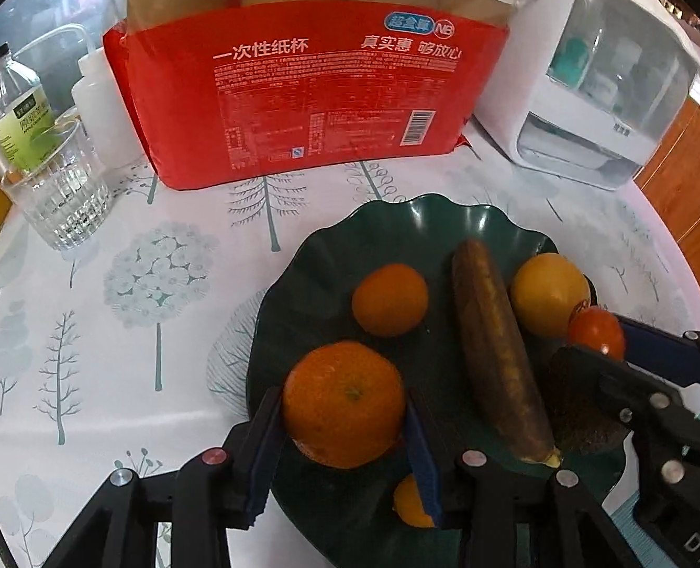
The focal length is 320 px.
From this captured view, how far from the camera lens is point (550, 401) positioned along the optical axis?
0.14 meters

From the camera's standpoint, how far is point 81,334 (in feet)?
0.52

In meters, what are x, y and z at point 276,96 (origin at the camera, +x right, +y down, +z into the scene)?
(-0.046, -0.122, 0.178)

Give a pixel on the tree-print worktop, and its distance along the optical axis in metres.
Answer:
[106, 302], 0.173 metres

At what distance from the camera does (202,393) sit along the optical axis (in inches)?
6.01

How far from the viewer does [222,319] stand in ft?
0.58

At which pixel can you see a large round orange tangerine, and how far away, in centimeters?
(343, 404), 9.3 centimeters

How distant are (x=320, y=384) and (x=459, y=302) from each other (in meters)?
0.10

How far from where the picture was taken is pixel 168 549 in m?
0.10

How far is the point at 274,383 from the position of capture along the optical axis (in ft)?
0.46

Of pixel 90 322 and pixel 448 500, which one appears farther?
pixel 90 322

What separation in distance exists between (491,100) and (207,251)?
12.36 inches

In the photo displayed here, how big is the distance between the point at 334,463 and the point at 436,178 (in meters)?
0.24

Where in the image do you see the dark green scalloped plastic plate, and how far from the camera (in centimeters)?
(394,222), 20.3 centimeters

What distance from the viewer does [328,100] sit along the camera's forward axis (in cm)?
19.6

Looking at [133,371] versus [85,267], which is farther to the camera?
[85,267]

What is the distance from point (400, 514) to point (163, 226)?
0.784 feet

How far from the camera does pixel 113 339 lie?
160mm

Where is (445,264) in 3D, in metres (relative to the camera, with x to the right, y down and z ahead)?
(0.062, -0.013, 0.203)

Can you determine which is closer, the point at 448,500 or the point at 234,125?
the point at 448,500
